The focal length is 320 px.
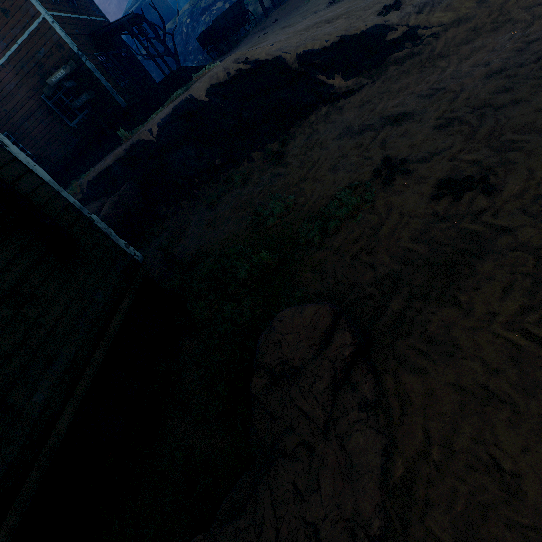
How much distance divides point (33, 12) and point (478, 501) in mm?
19402

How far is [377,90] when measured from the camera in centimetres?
786

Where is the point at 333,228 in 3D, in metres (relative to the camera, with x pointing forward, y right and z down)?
(4.92, 0.96, -0.65)

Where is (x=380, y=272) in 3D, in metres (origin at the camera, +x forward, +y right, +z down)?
(3.79, 1.30, 0.02)

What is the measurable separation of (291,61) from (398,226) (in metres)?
7.62

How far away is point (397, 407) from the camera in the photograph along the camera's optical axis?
8.76ft

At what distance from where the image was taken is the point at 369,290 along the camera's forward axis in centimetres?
371

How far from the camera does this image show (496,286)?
2871 millimetres

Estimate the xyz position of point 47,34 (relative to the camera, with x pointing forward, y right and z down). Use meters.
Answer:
(13.53, -9.18, -9.70)

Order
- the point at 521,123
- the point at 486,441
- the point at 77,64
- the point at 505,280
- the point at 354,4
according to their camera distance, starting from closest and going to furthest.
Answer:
the point at 486,441 < the point at 505,280 < the point at 521,123 < the point at 354,4 < the point at 77,64

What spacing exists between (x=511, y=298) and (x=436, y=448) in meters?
1.43

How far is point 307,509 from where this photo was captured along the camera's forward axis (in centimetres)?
235

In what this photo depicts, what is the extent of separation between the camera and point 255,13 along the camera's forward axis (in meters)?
25.6

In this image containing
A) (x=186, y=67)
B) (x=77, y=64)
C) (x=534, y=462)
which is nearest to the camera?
(x=534, y=462)

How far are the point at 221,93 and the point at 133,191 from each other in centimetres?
427

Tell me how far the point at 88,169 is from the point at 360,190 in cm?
1644

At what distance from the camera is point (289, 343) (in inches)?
133

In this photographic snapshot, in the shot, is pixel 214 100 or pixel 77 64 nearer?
pixel 214 100

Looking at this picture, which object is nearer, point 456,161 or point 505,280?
point 505,280

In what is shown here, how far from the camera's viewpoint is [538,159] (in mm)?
3604

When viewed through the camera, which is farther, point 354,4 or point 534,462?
point 354,4

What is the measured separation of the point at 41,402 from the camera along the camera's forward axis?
3.71 m

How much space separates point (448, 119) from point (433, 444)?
16.5 ft
